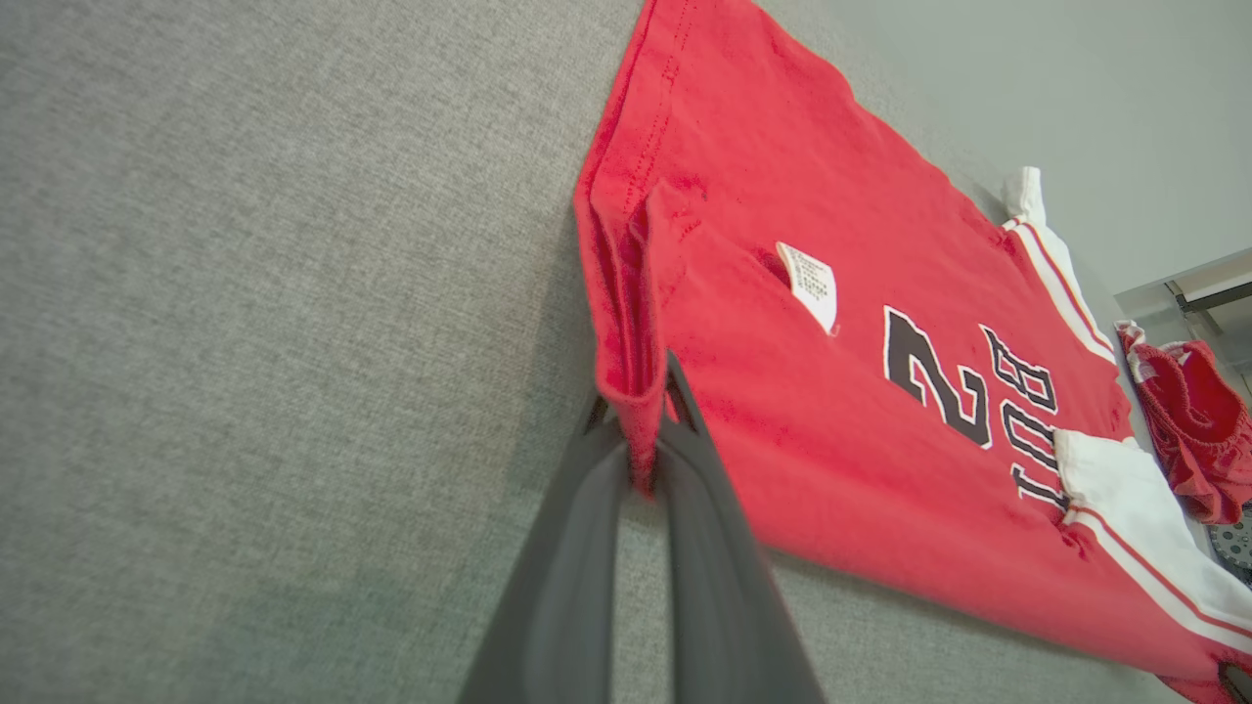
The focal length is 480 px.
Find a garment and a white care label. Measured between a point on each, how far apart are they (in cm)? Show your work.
Garment: pixel (884, 417), depth ~ 17.1 cm
White care label: pixel (810, 275), depth ~ 17.2 cm
Difference across the image ~ 5.8 cm
Depth difference = 17.2 - 17.1 = 0.1 cm
Distance = sqrt(difference across the image**2 + depth difference**2) = sqrt(5.8**2 + 0.1**2) = 5.8 cm
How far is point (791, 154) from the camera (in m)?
0.21
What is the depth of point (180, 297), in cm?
9.8
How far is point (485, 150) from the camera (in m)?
0.14
